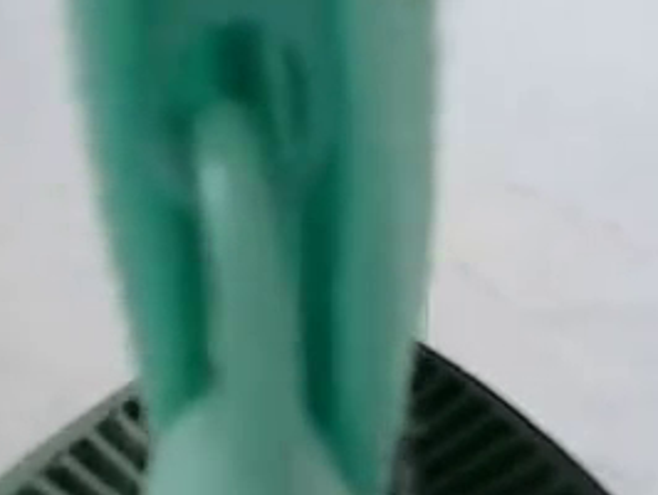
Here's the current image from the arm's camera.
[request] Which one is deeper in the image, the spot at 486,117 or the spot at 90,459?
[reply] spot at 486,117
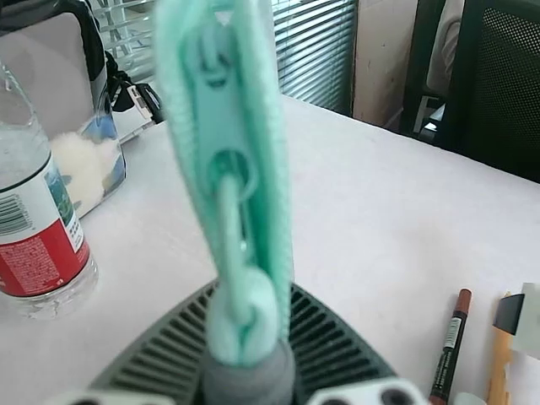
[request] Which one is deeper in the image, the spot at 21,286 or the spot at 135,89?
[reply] spot at 135,89
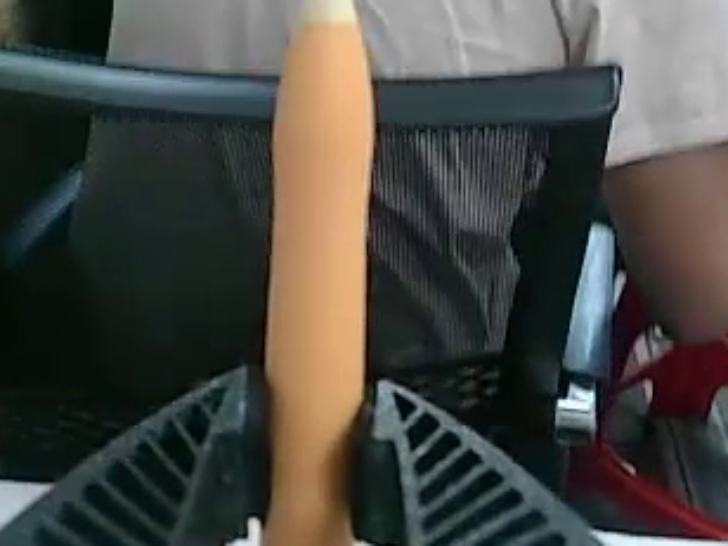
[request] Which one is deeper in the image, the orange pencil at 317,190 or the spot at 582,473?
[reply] spot at 582,473
